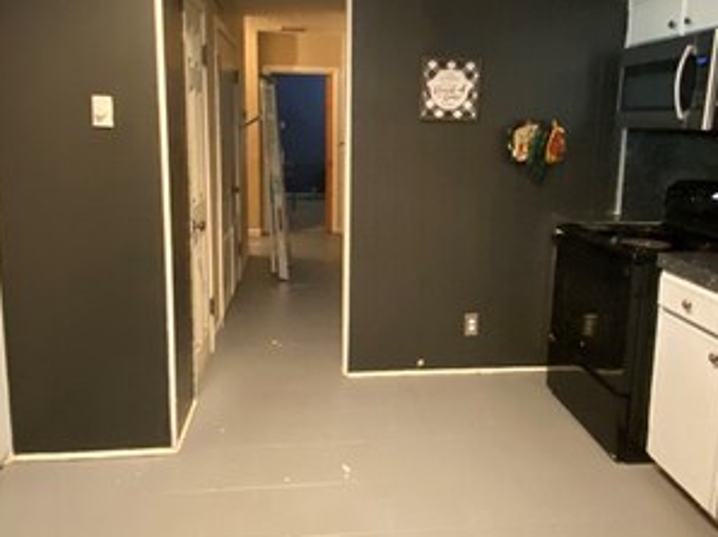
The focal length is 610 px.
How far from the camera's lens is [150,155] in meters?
2.51

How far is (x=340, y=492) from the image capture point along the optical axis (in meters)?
2.53

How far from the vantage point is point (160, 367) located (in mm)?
2722

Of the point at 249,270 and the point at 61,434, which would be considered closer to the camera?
the point at 61,434

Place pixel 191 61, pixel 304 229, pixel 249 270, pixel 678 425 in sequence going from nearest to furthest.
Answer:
pixel 678 425
pixel 191 61
pixel 249 270
pixel 304 229

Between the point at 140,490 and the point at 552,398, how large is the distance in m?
2.10

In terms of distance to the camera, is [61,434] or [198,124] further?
[198,124]

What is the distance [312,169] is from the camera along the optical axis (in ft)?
35.7

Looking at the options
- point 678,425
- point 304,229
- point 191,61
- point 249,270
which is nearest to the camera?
point 678,425

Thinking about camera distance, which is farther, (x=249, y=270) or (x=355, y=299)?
(x=249, y=270)

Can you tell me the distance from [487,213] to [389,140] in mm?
699

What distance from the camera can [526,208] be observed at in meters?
3.47

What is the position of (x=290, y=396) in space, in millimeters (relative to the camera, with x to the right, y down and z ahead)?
(-362, 670, 3388)

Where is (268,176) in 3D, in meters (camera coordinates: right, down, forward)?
(-0.85, -0.90, 5.82)

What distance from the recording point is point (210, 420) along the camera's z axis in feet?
10.2

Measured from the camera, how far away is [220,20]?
444 cm

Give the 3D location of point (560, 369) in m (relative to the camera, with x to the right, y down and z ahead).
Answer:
(1.09, 0.53, 3.33)

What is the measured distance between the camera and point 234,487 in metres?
2.56

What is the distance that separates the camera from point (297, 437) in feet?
9.70

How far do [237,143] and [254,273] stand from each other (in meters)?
1.28

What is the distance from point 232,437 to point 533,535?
4.60 feet

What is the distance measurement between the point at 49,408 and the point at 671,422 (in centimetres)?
257

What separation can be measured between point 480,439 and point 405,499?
1.98ft
